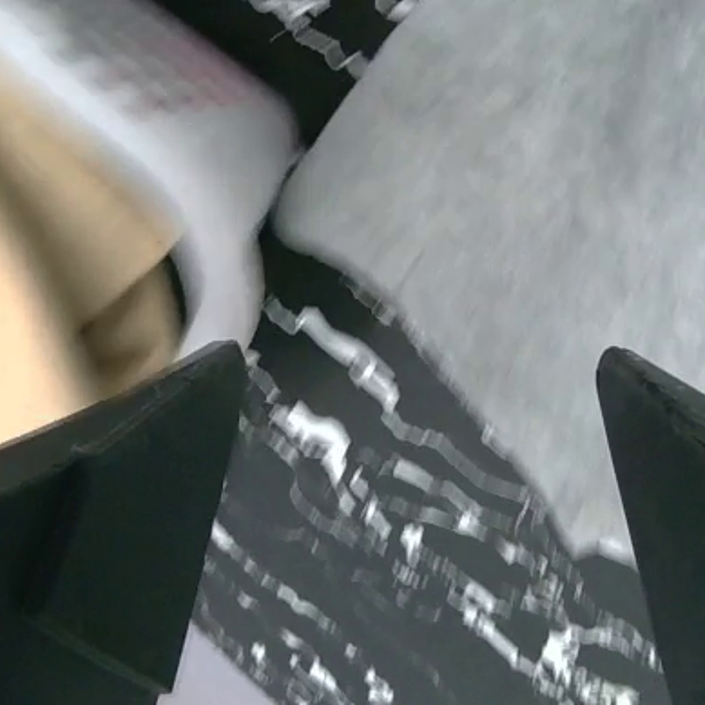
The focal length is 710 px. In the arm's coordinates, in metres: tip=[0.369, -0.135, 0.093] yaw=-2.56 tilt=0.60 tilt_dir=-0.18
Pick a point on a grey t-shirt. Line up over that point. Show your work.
Grey t-shirt: at (682, 125)
Spot straight below the gripper: (545, 228)
Gap right in the image ≈ 0.034 m
Gap up in the image ≈ 0.037 m
Image right, in the arm's axes = (cos(yaw), sin(yaw)) = (cos(-2.56), sin(-2.56)) = (-0.836, -0.549)
Image up, in the arm's axes = (-sin(yaw), cos(yaw)) = (0.549, -0.836)
Move = gap right × image right + gap up × image up = 0.034 × (-0.836, -0.549) + 0.037 × (0.549, -0.836) = (-0.008, -0.050) m
New position = tip + move = (0.369, -0.135) + (-0.008, -0.050) = (0.361, -0.185) m
Length of the move = √((-0.008)² + (-0.050)²) = 0.051 m
Lined up to begin with (within 0.02 m)? 0.051 ≥ 0.02, so no
